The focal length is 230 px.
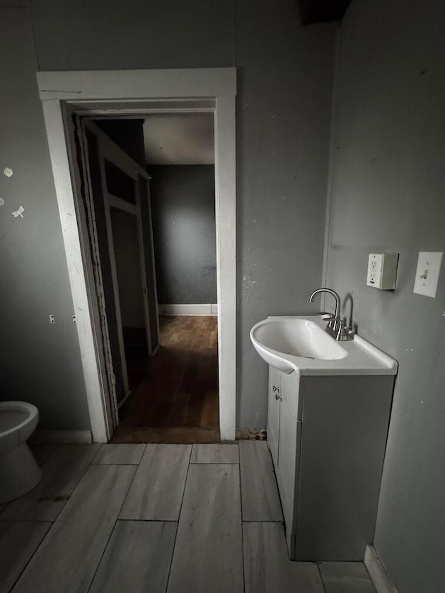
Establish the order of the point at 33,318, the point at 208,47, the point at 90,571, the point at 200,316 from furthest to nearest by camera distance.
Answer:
the point at 200,316 → the point at 33,318 → the point at 208,47 → the point at 90,571

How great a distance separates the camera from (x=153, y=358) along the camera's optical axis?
9.44 ft

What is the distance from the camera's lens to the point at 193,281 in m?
4.75

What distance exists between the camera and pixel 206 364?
2.68m

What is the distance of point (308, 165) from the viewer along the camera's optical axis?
1.29 meters

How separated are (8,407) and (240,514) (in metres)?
1.47

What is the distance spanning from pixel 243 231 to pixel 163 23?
109cm

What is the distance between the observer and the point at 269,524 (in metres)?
1.11

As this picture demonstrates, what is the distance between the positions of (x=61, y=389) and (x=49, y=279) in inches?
29.4

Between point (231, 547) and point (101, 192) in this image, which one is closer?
point (231, 547)

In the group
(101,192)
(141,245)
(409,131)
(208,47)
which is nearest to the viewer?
(409,131)

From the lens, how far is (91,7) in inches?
45.5

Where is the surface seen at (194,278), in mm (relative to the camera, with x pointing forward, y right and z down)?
(4749, -585, -367)

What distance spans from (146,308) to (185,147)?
251 centimetres

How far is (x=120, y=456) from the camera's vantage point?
1.49 metres

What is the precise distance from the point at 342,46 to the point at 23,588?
2752 mm

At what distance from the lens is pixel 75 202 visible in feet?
4.33

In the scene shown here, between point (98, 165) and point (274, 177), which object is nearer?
point (274, 177)

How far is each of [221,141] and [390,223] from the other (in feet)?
3.02

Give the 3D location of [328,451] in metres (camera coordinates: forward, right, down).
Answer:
(0.89, 0.41, 0.59)

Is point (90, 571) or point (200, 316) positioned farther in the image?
point (200, 316)

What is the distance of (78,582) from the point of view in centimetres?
92

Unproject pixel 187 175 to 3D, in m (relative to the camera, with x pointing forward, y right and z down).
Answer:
(4.38, -0.67, -2.28)
